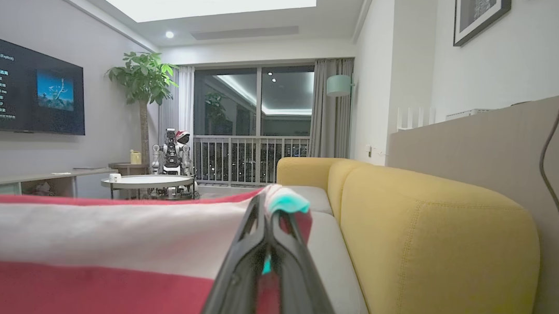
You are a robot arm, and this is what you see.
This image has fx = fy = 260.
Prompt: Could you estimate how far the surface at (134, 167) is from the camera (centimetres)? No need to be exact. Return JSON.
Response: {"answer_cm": 268}

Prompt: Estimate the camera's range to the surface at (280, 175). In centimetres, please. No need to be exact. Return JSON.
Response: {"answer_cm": 272}

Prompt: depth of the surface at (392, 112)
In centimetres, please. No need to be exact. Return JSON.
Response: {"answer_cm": 173}

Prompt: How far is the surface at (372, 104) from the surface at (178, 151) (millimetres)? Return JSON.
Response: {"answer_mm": 1995}

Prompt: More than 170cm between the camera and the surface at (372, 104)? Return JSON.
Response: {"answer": true}

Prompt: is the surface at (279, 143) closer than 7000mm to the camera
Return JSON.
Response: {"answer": true}

